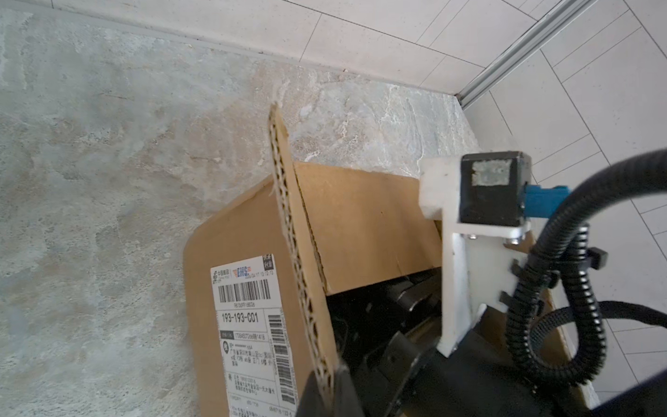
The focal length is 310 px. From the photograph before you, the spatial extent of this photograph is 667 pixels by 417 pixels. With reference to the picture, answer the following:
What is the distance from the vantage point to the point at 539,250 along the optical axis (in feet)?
0.45

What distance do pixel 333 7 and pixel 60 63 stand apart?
36.1 cm

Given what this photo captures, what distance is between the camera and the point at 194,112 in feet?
1.26

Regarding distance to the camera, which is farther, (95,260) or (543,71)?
(543,71)

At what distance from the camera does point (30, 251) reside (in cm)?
25.5

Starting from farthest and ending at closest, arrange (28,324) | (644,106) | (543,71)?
(543,71), (644,106), (28,324)

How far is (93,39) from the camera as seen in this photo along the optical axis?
0.36 m

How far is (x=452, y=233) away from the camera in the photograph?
0.15 meters

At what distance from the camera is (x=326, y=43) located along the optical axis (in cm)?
54.0

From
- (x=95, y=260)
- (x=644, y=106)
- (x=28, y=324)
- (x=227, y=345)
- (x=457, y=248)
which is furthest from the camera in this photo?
(x=644, y=106)

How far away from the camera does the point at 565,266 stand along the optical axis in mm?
135

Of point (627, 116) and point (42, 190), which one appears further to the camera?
point (627, 116)

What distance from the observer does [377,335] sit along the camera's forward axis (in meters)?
0.18

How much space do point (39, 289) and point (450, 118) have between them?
0.72 metres

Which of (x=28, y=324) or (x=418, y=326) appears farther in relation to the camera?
(x=28, y=324)

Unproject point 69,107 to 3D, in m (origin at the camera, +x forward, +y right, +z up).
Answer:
(0.314, -0.269, 0.097)

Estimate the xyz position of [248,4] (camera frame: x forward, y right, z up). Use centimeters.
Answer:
(43.9, -12.1, 26.9)

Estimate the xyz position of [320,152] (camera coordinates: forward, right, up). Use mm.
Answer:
(464, -20, 77)

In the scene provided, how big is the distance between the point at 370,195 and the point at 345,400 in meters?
0.11

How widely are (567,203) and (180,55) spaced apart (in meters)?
0.45

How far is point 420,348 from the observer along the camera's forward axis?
0.14 metres

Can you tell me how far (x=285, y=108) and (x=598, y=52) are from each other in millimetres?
600

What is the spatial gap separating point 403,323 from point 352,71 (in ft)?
1.80
